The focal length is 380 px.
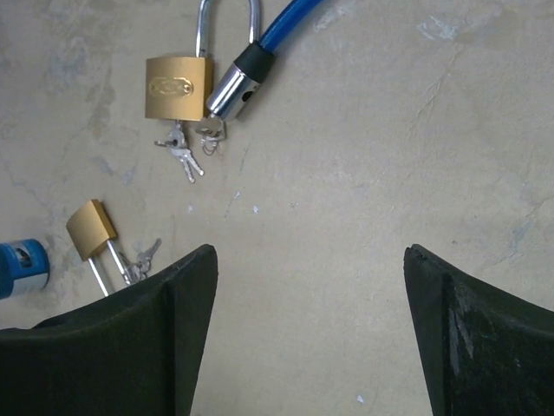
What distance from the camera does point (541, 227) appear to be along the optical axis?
20.1 cm

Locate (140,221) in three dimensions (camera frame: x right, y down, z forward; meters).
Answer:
(-0.132, 0.013, 0.384)

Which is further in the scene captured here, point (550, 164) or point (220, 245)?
point (220, 245)

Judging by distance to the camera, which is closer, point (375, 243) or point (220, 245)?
point (375, 243)

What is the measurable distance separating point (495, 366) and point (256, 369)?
28.2 centimetres

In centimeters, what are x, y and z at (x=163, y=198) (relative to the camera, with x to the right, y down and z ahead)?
(-10.5, -0.9, 36.3)

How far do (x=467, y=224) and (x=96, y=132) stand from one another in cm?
36.4

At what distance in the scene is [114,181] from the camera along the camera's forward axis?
0.399 m

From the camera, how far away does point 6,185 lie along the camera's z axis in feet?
1.687

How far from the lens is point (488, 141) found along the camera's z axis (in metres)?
0.212

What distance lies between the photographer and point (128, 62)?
1.214 feet

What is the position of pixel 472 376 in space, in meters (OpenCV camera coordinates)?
(0.045, 0.039, 0.082)

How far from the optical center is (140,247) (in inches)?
15.27

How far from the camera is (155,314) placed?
3.68 inches

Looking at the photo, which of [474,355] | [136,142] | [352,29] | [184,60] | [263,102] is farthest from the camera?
[136,142]

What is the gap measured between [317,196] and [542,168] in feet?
0.471

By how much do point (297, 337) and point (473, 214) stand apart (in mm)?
163

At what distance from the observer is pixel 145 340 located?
0.088 meters

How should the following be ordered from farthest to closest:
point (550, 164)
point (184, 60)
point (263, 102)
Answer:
point (184, 60) → point (263, 102) → point (550, 164)

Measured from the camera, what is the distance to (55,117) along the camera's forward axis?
1.453ft

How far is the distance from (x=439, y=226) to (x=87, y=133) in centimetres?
36.3

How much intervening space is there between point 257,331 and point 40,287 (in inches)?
12.56
